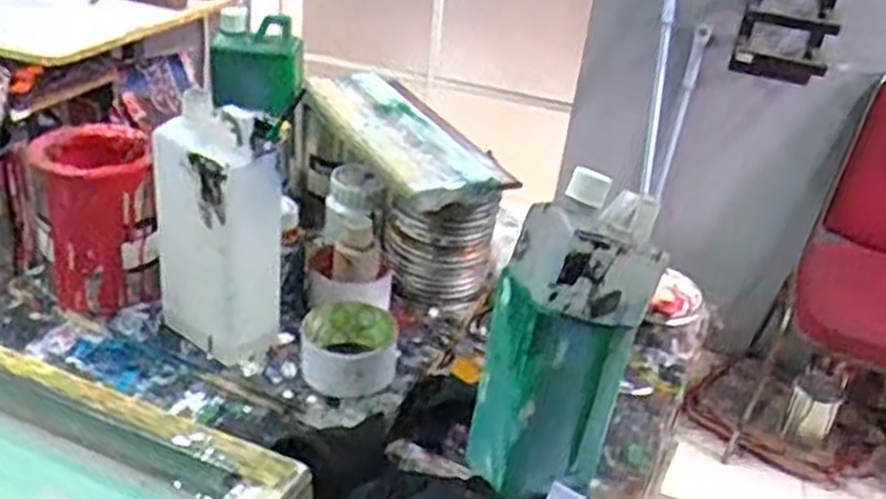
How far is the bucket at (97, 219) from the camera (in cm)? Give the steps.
Edge pixels: (87, 123), (109, 316)
Physical span: about 18.0 cm
Span in pixels = sqrt((109 - 87)^2 + (316 - 123)^2) = 194 px
Focal length: about 830 px
Depth = focal length * physical span / span in pixels = 830 * 18.0 / 194 = 77.0 cm
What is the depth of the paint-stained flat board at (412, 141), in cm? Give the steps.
Edge pixels: (308, 80), (521, 186)
Physical span: about 23.6 cm
Span in pixels = sqrt((521 - 308)^2 + (186 - 80)^2) = 238 px
Depth = focal length * physical span / span in pixels = 830 * 23.6 / 238 = 82.3 cm
